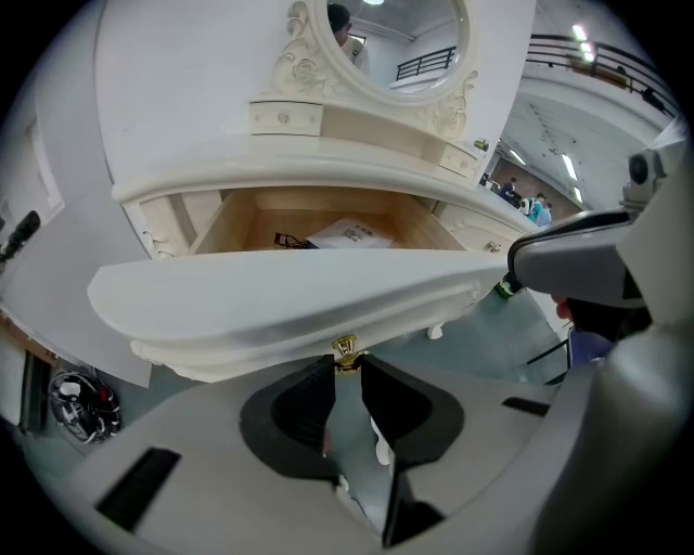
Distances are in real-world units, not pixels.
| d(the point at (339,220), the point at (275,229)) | 5 in. |
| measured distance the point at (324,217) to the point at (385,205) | 6 in. |
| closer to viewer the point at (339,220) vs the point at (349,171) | The point at (349,171). |
